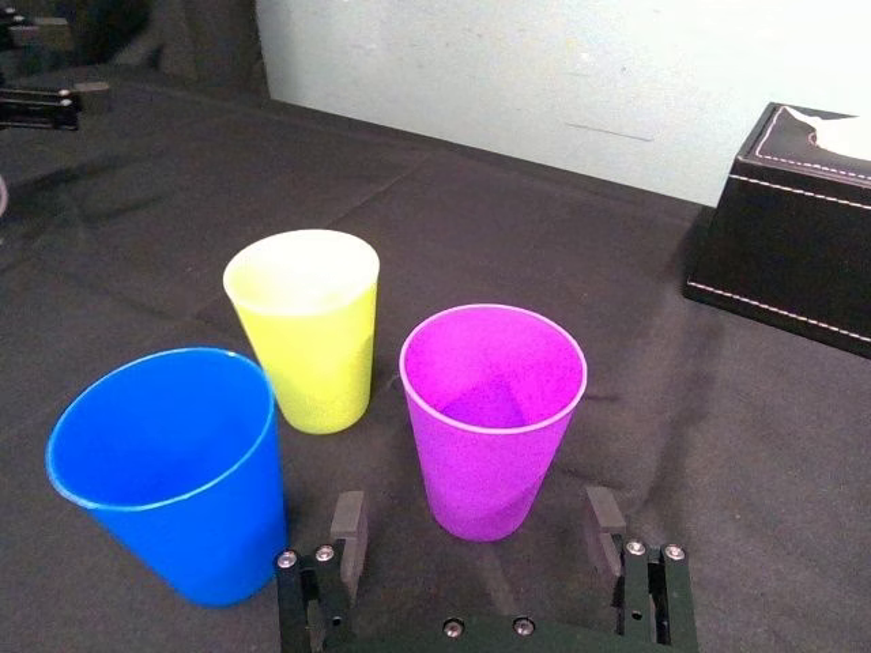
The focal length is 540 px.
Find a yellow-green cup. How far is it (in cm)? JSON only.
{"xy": [306, 327], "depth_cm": 20.6}
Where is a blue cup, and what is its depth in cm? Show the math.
Pixel: (169, 470)
Endpoints: (99, 381), (287, 536)
Apparent size = √((287 - 99)² + (536 - 381)²) = 244 px
Physical size ≈ 8.7 cm
Distance from the camera = focal length × physical size / apparent size = 540 × 8.7 / 244 = 19.3 cm
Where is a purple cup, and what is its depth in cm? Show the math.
Pixel: (491, 408)
Endpoints: (430, 508), (520, 309)
Apparent size = √((520 - 430)² + (508 - 309)²) = 218 px
Physical size ≈ 8.9 cm
Distance from the camera = focal length × physical size / apparent size = 540 × 8.9 / 218 = 22.0 cm
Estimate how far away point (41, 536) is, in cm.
21.9
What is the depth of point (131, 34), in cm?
79.6
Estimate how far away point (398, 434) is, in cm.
26.4
